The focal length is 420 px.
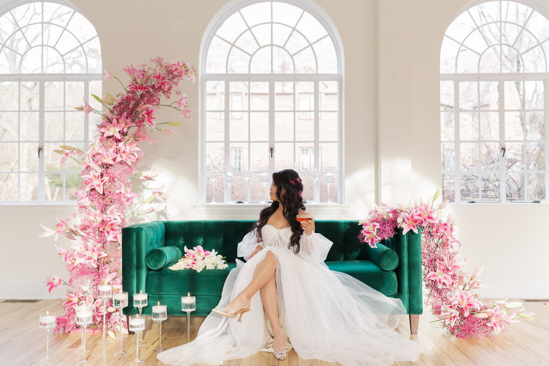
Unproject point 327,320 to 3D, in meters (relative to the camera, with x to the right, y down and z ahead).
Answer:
(0.35, 0.91, 2.79)

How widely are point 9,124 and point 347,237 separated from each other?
3.80m

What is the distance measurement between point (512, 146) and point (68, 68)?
4.87 m

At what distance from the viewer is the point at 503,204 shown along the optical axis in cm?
433

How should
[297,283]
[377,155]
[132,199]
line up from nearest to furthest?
[297,283], [132,199], [377,155]

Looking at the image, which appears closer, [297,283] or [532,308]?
[297,283]

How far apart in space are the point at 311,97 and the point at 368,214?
1.53 meters

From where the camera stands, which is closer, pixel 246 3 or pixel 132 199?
pixel 132 199

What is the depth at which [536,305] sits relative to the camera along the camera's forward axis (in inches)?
156

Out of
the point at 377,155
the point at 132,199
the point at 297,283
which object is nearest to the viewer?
the point at 297,283

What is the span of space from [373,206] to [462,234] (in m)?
0.98

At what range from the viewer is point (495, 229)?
4324 mm

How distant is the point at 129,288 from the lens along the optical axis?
3.17 metres

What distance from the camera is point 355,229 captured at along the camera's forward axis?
151 inches

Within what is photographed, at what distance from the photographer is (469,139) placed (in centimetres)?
452

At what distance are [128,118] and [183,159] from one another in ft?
2.95

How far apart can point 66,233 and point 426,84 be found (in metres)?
3.64

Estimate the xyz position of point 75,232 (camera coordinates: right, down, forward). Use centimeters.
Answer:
(-159, 39, 335)

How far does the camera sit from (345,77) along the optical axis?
4.27 meters

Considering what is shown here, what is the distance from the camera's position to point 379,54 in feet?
13.7

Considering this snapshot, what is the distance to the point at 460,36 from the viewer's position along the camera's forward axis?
4.54 metres

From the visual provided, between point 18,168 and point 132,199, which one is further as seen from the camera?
point 18,168

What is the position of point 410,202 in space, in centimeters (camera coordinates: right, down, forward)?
(133, 19, 409)
